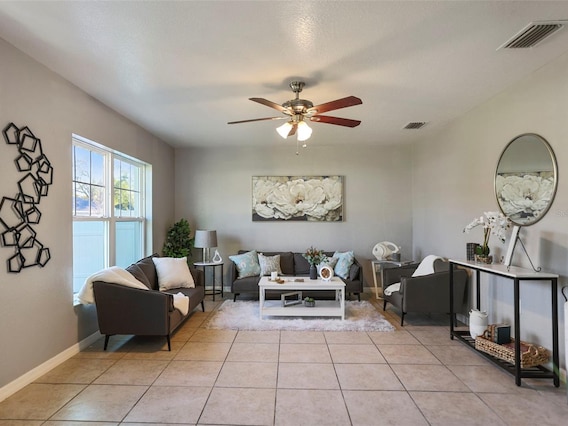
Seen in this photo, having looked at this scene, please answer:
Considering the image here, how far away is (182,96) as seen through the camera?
3731 mm

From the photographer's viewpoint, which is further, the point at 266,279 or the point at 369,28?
the point at 266,279

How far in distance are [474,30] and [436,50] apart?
1.02 ft

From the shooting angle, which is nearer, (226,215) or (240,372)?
(240,372)

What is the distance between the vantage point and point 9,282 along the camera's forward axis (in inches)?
102

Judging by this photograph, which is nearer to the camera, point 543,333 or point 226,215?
point 543,333

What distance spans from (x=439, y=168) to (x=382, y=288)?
203 cm

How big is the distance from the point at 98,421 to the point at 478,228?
13.8 feet

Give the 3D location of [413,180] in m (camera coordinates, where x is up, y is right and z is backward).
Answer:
(0.58, 2.29, -6.38)

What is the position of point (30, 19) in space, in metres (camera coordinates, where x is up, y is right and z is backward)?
(1.27, -1.67, -2.28)

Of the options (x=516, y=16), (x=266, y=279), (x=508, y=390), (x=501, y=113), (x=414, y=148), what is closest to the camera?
(x=516, y=16)

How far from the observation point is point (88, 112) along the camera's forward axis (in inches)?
144

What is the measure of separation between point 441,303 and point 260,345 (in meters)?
2.28

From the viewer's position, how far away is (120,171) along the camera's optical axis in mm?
4665

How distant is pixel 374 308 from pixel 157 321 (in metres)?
3.12

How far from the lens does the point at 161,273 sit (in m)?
4.56

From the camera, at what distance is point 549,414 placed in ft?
8.07

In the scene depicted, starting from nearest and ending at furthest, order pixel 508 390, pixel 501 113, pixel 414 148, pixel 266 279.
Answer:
pixel 508 390 → pixel 501 113 → pixel 266 279 → pixel 414 148

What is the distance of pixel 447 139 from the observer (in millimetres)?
5011

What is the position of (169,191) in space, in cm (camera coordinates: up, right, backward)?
(38, -203, -620)

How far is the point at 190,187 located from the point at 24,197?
3722 mm

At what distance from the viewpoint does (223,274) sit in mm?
6252

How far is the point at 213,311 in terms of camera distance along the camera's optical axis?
16.5 feet
